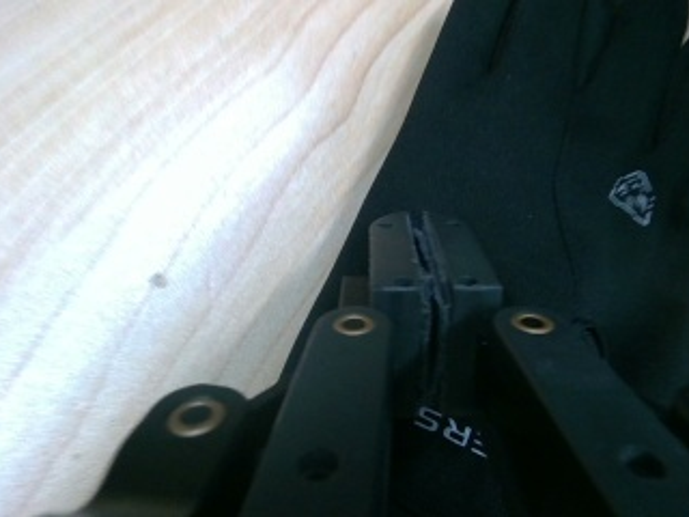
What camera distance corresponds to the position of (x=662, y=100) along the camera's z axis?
6.09 inches

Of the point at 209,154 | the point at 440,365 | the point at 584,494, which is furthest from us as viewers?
the point at 209,154

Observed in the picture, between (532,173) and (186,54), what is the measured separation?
11.1 cm

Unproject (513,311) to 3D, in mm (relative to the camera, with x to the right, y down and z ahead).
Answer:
(29, 9, 77)

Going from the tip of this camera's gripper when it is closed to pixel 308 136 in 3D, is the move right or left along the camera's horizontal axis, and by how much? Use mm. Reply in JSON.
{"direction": "left", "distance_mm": 29}

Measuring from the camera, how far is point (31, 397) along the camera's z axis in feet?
0.351

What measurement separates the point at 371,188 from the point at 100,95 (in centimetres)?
8.1

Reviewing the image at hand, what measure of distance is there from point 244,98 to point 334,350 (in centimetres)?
10.0

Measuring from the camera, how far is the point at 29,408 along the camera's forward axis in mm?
106

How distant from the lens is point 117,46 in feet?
0.469

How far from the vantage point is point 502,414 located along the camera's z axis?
0.231 ft

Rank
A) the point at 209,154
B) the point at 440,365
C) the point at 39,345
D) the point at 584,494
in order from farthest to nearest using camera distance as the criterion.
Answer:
1. the point at 209,154
2. the point at 39,345
3. the point at 440,365
4. the point at 584,494

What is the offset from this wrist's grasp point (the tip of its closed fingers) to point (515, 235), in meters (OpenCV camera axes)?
(0.028, -0.013, 0.014)

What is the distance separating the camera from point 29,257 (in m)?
0.117

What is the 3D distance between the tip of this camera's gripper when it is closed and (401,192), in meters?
0.028

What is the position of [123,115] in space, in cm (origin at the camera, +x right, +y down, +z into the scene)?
(-6.1, -4.0, 13.5)

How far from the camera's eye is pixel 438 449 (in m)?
0.091

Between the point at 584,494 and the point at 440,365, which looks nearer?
the point at 584,494

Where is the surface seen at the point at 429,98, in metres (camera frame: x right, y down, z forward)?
(0.026, -0.049, 0.141)

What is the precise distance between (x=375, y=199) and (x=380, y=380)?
0.073 meters

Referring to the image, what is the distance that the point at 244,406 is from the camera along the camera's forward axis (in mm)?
63

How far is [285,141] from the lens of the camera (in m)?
0.139

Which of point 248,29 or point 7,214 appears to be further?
point 248,29

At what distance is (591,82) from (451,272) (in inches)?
4.49

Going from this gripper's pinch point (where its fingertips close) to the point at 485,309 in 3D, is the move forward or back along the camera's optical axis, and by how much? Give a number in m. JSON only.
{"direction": "back", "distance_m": 0.030}

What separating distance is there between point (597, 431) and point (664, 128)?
5.64 inches
